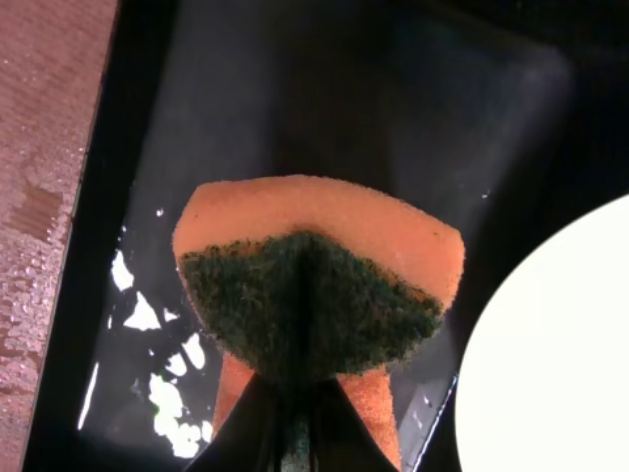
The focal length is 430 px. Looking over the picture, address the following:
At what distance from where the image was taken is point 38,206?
0.169 m

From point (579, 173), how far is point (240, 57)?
0.150 m

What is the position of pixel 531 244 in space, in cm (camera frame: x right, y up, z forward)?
(10.0, -0.4, 20.0)

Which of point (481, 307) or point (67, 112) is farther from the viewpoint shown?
point (481, 307)

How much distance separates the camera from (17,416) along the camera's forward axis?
189 mm

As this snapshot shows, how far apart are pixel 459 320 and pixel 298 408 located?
148mm

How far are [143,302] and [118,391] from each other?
0.151ft

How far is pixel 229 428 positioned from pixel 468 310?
169 millimetres

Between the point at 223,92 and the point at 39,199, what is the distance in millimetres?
87

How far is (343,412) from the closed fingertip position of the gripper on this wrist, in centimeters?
2.7

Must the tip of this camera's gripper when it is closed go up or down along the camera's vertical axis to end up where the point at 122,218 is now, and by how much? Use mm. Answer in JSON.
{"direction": "up", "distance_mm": 41}

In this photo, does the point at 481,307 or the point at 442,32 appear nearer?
the point at 442,32

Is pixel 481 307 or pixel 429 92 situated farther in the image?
pixel 481 307

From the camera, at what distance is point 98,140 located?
0.435 feet

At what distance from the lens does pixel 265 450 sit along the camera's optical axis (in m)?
0.061

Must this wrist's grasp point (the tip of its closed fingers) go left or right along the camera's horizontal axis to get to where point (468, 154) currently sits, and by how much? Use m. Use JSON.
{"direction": "right", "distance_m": 0.073}

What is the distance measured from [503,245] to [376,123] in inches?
3.35

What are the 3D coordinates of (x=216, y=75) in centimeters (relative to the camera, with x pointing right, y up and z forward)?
(-3.9, 6.3, 16.6)

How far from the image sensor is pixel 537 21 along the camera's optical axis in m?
0.175

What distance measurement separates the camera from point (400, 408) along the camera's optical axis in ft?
0.712

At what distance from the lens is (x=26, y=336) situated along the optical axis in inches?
7.12

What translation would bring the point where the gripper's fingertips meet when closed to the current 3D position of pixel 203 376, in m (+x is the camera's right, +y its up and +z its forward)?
(-0.046, -0.032, 0.101)

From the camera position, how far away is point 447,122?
0.186 meters

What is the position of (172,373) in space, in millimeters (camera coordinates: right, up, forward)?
(-66, -63, 193)

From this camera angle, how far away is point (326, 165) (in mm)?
182
